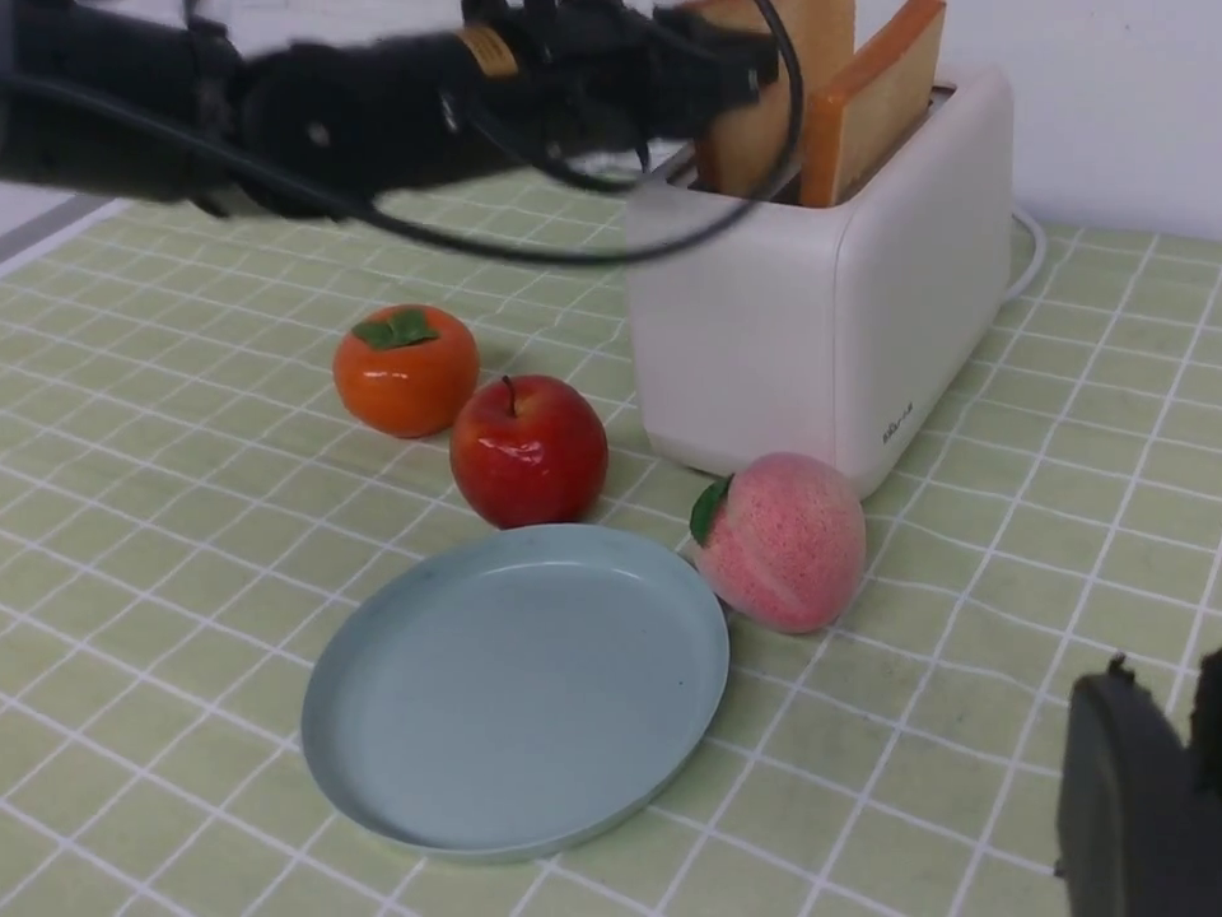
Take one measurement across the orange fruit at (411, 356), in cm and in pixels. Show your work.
Physical size ≈ 8.2 cm
Opposite edges: (376, 428), (436, 308)
Apparent size = √((436 - 376)² + (428 - 308)²) = 134 px
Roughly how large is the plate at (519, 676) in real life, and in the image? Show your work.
Physical size ≈ 18.5 cm
Opposite edges: (311, 772), (724, 619)
Apparent size = √((724 - 311)² + (772 - 619)²) = 440 px
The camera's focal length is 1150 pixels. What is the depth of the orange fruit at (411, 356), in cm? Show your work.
Depth = focal length · physical size / apparent size = 1150 · 8.2 / 134 = 70.4 cm
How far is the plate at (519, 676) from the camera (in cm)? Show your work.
Depth = focal length · physical size / apparent size = 1150 · 18.5 / 440 = 48.4 cm
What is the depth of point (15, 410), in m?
0.787
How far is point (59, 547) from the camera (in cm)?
65.7
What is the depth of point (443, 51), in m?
0.395
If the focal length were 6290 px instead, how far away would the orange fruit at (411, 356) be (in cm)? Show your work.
Depth = focal length · physical size / apparent size = 6290 · 8.2 / 134 = 384.9 cm
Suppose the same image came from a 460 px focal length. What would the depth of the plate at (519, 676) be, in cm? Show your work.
Depth = focal length · physical size / apparent size = 460 · 18.5 / 440 = 19.3 cm
